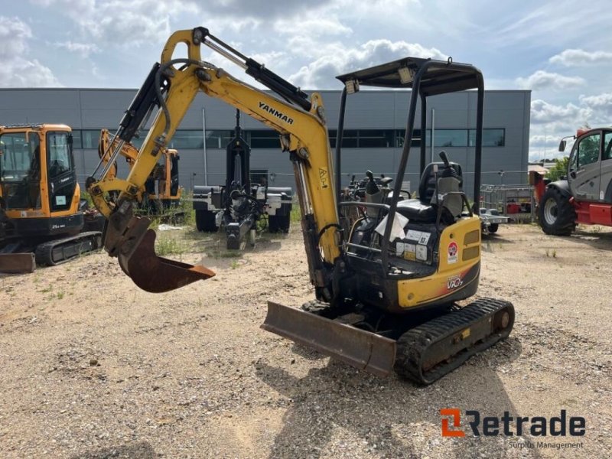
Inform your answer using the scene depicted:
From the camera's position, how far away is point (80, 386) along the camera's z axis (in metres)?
4.14

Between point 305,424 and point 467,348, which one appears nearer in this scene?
point 305,424

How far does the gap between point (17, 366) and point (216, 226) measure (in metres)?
9.00

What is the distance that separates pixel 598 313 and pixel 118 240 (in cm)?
567

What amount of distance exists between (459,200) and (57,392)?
158 inches

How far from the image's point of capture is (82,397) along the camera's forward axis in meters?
3.95

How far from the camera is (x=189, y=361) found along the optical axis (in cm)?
462

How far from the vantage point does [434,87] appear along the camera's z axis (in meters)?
5.41

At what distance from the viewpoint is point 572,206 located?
1250cm

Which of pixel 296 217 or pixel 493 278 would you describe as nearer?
pixel 493 278

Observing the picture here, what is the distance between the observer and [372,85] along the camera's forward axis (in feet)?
17.6

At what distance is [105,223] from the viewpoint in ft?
12.3

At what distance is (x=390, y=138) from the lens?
2723 cm

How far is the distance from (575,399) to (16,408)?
4.49 metres

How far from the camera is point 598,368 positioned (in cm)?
443

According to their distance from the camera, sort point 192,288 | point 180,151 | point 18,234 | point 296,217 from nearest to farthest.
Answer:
1. point 192,288
2. point 18,234
3. point 296,217
4. point 180,151

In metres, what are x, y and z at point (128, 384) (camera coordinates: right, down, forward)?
(-1.55, 1.35, 4.17)

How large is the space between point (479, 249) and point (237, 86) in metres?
2.92

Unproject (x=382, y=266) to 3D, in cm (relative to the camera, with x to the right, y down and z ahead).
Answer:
(69, 33, 427)

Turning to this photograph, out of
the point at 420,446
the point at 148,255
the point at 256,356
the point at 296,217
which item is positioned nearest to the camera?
the point at 420,446

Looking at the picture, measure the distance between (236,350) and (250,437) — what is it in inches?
60.4

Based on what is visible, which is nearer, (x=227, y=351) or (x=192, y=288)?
(x=227, y=351)

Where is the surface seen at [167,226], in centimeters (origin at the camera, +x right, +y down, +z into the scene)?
(-432, -11, 1488)
